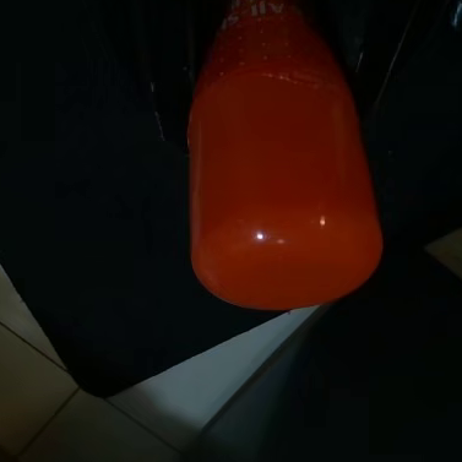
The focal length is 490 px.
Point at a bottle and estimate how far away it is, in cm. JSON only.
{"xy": [287, 229], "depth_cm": 6.2}
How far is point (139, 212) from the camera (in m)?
0.705
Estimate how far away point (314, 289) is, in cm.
6.9
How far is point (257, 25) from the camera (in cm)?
7.2
